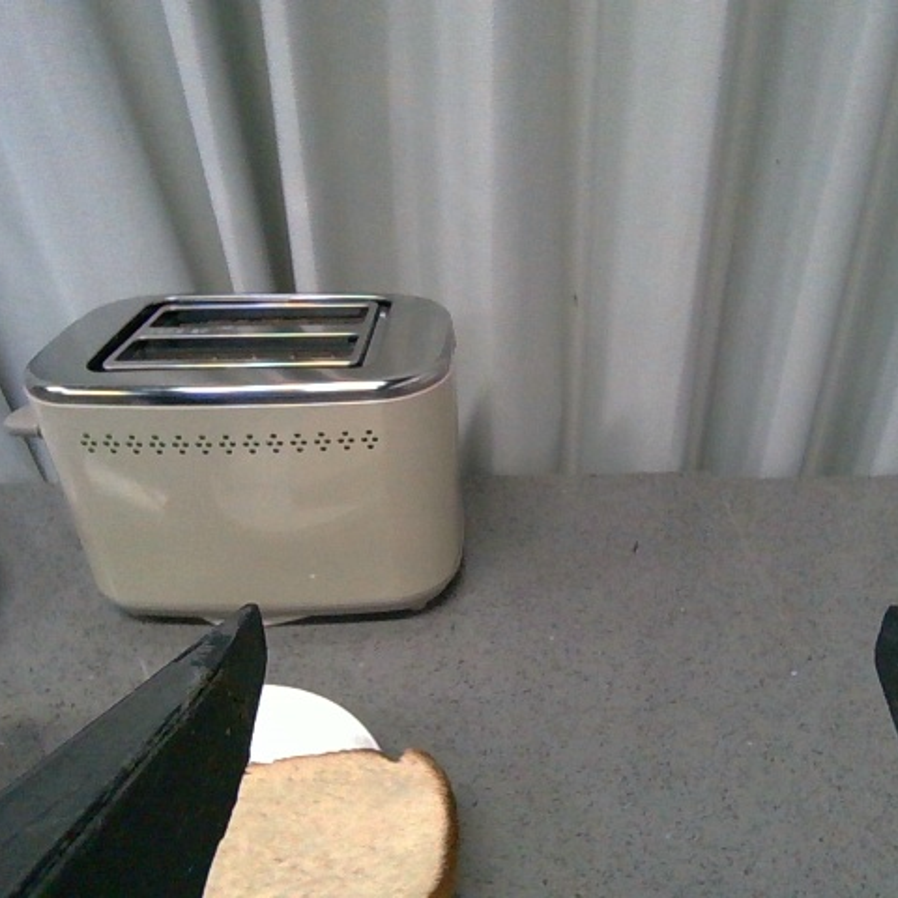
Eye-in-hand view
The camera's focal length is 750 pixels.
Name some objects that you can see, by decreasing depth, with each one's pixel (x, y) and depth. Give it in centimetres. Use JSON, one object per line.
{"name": "beige toaster", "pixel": [292, 457], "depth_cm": 43.0}
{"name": "white plate", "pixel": [290, 721], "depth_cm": 42.5}

